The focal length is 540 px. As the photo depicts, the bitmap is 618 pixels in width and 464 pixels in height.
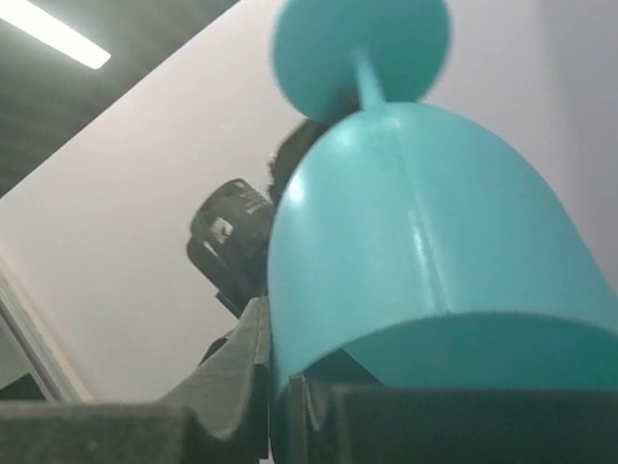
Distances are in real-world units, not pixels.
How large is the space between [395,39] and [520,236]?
134 mm

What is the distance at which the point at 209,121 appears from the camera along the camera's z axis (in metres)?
0.842

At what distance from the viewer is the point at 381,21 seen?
0.211m

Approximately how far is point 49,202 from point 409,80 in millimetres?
810

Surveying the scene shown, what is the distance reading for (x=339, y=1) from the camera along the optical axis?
0.209m

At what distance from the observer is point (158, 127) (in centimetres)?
85.5

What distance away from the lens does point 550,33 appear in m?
0.761

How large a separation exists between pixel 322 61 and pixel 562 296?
15.6cm

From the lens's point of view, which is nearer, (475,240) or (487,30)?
(475,240)

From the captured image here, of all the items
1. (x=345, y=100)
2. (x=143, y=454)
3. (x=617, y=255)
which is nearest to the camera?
(x=143, y=454)

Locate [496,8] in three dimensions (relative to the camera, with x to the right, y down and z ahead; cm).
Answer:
(26.4, -31.6, 77.2)

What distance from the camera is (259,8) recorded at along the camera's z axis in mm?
832

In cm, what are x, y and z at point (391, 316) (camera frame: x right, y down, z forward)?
(1.4, 1.4, 9.0)

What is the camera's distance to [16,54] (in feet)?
8.909

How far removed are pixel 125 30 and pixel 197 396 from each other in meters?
3.259

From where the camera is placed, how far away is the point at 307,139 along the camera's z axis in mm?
267

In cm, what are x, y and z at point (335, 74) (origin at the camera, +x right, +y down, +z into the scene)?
(1.1, -6.5, 22.4)

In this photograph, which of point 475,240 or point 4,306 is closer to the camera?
point 475,240

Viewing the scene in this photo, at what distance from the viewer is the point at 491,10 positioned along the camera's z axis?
773 millimetres

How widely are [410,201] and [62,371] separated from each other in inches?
34.72

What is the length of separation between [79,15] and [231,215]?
278.6cm

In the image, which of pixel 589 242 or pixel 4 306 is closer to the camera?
pixel 589 242

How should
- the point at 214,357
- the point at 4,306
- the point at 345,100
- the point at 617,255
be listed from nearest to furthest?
1. the point at 214,357
2. the point at 345,100
3. the point at 617,255
4. the point at 4,306
